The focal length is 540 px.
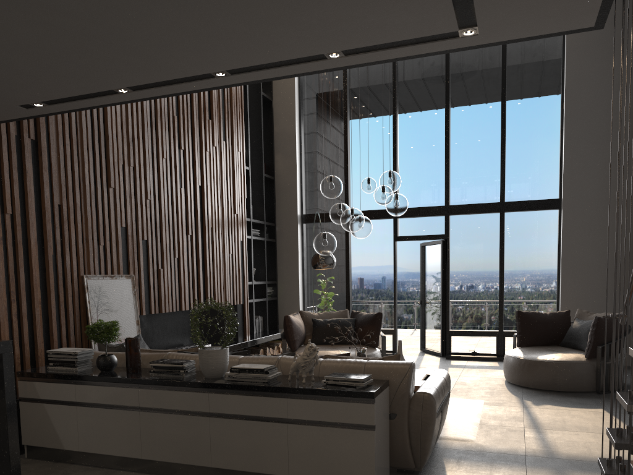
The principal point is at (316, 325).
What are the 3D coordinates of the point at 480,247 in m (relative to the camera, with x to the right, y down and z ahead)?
(2.68, -1.27, 8.82)

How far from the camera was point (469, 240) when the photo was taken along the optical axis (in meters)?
8.87

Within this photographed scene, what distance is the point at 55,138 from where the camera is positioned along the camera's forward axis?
487cm

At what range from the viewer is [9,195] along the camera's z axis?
14.5 feet

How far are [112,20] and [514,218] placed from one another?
7278mm

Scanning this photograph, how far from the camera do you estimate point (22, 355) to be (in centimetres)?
459

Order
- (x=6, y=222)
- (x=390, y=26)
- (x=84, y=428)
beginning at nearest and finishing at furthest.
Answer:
(x=390, y=26)
(x=84, y=428)
(x=6, y=222)

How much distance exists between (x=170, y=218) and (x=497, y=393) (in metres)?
4.40

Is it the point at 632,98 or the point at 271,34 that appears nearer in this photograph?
the point at 271,34

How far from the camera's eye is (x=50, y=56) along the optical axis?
9.91 feet

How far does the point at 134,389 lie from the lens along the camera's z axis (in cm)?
387

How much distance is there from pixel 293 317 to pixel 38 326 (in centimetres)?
354

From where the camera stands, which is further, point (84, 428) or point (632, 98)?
point (632, 98)

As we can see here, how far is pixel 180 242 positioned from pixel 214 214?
0.92 meters

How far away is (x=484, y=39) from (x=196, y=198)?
4.79 metres

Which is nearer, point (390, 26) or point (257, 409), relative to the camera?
point (390, 26)

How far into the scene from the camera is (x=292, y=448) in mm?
3471

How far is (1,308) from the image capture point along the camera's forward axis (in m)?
4.37

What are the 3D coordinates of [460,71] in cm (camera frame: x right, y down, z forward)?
(232, -408, 868)

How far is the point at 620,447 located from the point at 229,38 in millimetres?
2731

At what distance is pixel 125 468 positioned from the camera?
3.98 metres

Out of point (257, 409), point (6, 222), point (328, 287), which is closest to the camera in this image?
point (257, 409)

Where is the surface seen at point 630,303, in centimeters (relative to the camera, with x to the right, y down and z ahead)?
(160, -11, 275)
